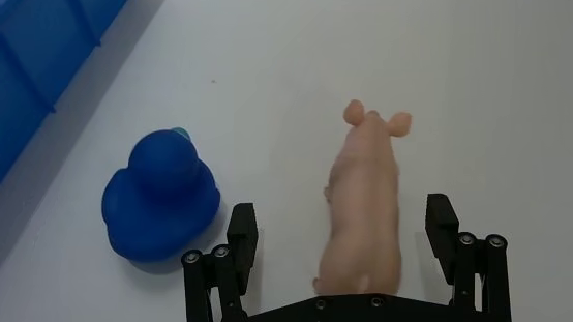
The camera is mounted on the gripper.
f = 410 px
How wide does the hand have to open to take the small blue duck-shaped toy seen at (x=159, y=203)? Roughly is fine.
roughly 5cm
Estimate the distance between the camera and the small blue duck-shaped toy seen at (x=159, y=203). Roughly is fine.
roughly 16cm
